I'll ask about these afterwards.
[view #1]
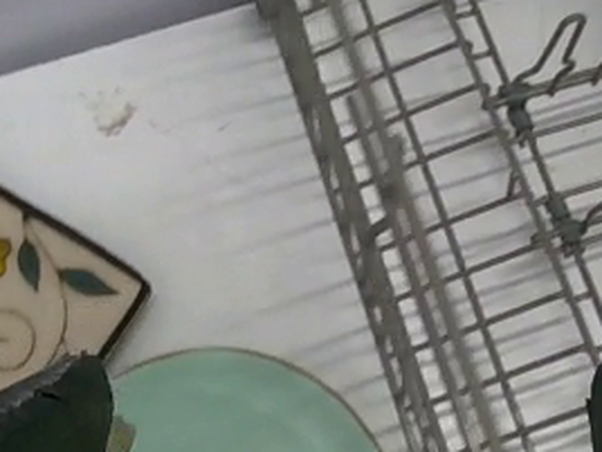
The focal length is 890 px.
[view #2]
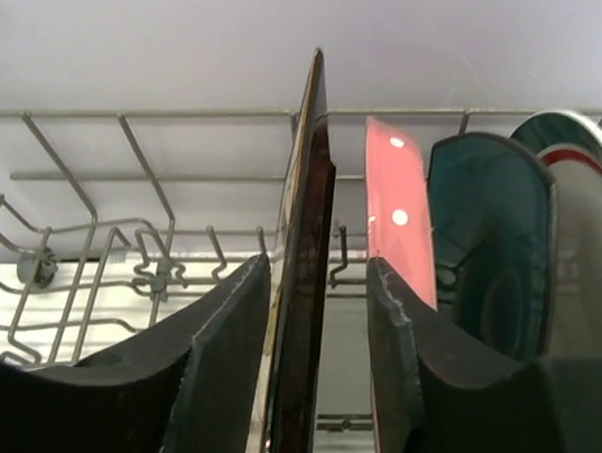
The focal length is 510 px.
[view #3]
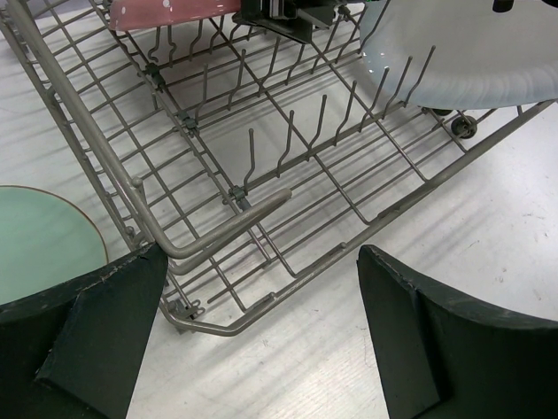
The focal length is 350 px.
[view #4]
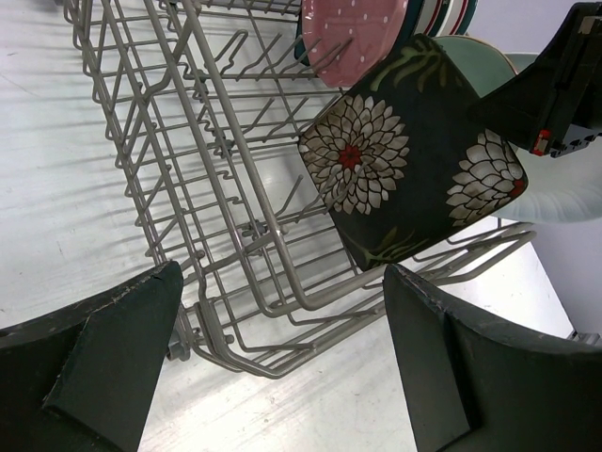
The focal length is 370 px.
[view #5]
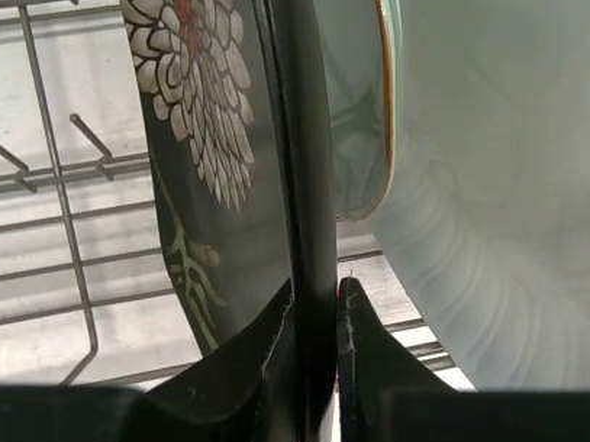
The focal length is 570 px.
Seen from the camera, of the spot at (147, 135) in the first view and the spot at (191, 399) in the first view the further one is the spot at (147, 135) in the first view.
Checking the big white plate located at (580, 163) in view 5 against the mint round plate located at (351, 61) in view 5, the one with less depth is the big white plate.
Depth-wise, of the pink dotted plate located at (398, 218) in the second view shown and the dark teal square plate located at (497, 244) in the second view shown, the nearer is the pink dotted plate.
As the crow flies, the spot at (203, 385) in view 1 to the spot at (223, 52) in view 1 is 217 mm.
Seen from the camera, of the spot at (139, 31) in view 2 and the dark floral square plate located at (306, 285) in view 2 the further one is the spot at (139, 31) in view 2.
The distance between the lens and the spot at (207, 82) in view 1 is 566 mm.
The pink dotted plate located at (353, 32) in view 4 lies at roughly 431 mm from the camera.
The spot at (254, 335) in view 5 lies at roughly 102 mm from the camera.
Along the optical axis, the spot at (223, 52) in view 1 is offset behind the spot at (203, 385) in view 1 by 94 mm.
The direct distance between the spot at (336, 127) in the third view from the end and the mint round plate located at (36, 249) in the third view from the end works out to 381 mm.
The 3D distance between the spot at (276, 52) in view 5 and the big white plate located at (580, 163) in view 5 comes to 130 mm.
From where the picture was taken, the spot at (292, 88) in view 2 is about 306 mm away.
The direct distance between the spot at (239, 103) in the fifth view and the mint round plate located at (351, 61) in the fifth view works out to 66 mm.
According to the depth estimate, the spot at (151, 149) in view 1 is 552 mm from the camera.
